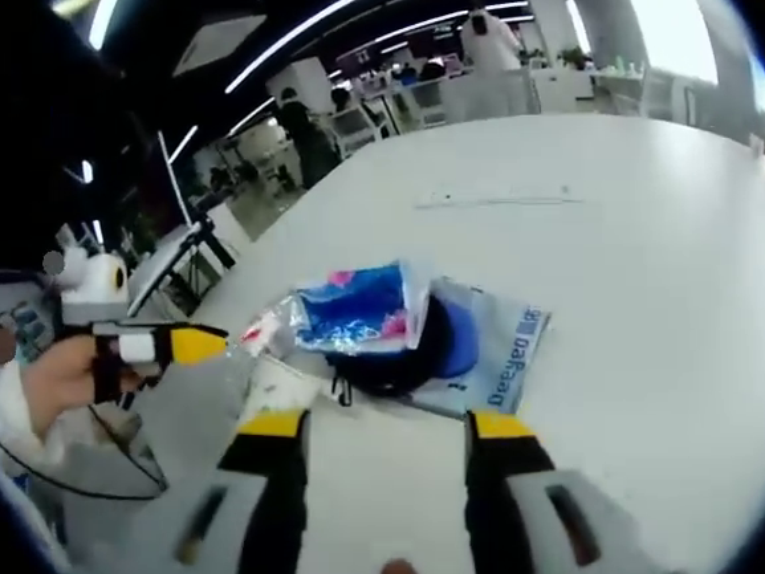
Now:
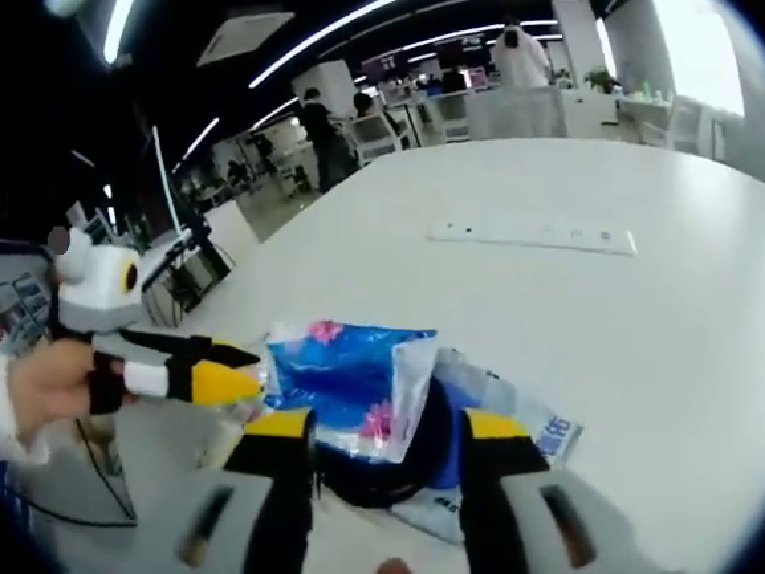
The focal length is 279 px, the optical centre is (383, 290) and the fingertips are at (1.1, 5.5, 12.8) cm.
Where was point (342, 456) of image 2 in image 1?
[364, 358]
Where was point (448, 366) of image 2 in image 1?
[441, 289]
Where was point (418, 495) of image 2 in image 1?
[431, 383]
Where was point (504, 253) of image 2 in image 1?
[482, 210]
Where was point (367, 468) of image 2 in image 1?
[387, 361]
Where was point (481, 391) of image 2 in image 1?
[469, 302]
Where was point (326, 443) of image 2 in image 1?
[351, 355]
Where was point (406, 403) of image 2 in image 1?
[414, 304]
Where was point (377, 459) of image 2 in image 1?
[395, 351]
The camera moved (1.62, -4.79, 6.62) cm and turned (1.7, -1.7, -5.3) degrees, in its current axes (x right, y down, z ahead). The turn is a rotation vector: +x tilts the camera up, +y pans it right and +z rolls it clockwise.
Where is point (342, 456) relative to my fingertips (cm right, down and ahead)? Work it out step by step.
Same point in image 1: (364, 358)
Lens distortion: too large to triangulate
Depth ~ 16.0 cm
Right of the camera ~ -2.7 cm
Down from the camera ~ 11.1 cm
Offset = (right, down, depth) - fingertips = (-2.7, 11.1, 16.0) - (1.1, 5.5, 12.8) = (-3.8, 5.6, 3.2) cm
Between the fingers? no
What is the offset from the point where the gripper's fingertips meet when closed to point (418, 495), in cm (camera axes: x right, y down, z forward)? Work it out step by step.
Same point in image 1: (431, 383)
Lens distortion: too large to triangulate
Depth ~ 14.7 cm
Right of the camera ~ 2.3 cm
Down from the camera ~ 13.6 cm
Offset = (right, down, depth) - fingertips = (2.3, 13.6, 14.7) - (1.1, 5.5, 12.8) = (1.2, 8.1, 1.9) cm
Between the fingers? no
